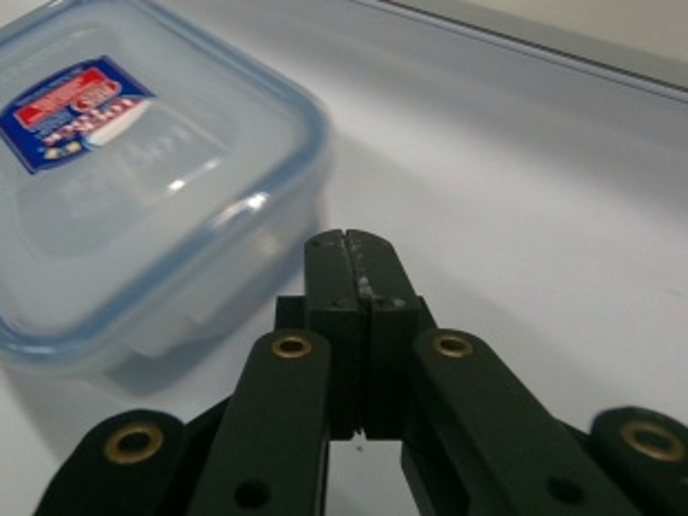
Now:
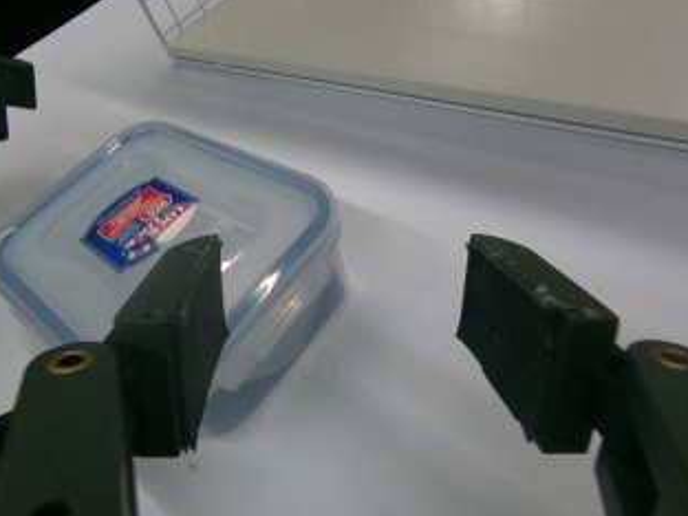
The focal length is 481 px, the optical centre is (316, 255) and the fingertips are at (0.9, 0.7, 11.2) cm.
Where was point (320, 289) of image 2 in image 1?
[293, 239]
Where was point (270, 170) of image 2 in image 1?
[255, 73]
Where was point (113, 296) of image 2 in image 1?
[17, 203]
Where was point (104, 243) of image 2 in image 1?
[20, 131]
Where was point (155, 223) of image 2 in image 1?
[91, 117]
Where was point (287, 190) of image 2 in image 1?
[273, 103]
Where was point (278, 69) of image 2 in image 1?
out of view
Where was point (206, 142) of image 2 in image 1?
[181, 23]
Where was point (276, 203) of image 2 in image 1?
[255, 118]
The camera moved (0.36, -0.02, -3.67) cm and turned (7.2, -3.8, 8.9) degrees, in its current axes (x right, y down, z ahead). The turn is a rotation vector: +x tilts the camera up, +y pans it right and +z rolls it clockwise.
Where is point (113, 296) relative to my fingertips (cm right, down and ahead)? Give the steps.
Match in image 1: (17, 203)
Lens distortion: small
With the camera's turn undone = (17, 203) rotated by (-7.2, 3.8, -8.9) degrees = (60, 307)
Disparity in x = 60 - 113 = -53 px
Pixels from centre = 60 - 316 = -256 px
Depth = (focal length · move right - pixels from centre · move ahead) / disparity = (481 · 0.36 - (-256) · (-3.67)) / (-53) = (173.16 - 939.52) / (-53) = -766.36 / (-53) = 14.5 cm
Right of the camera = (x - centre x) · depth / focal length = (113 - 316) · 14.5 / 481 = -6.1 cm
Down from the camera = (y - centre y) · depth / focal length = (296 - 255) · 14.5 / 481 = 1.2 cm
Offset = (right, down, depth) - fingertips = (-6.1, 1.2, 14.5) - (0.9, 0.7, 11.2) = (-7.0, 0.5, 3.3) cm
Would closing now pinch that exact spot? no
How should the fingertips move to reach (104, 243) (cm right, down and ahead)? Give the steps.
Match in image 1: (20, 131)
Lens distortion: small
With the camera's turn undone = (20, 131) rotated by (-7.2, 3.8, -8.9) degrees = (57, 239)
Disparity in x = 57 - 104 = -47 px
Pixels from centre = 57 - 316 = -259 px
Depth = (focal length · move right - pixels from centre · move ahead) / disparity = (481 · 0.36 - (-259) · (-3.67)) / (-47) = (173.16 - 950.53) / (-47) = -777.37 / (-47) = 16.5 cm
Right of the camera = (x - centre x) · depth / focal length = (104 - 316) · 16.5 / 481 = -7.3 cm
Down from the camera = (y - centre y) · depth / focal length = (243 - 255) · 16.5 / 481 = -0.4 cm
Offset = (right, down, depth) - fingertips = (-7.3, -0.4, 16.5) - (0.9, 0.7, 11.2) = (-8.2, -1.1, 5.3) cm
Would closing now pinch that exact spot? no
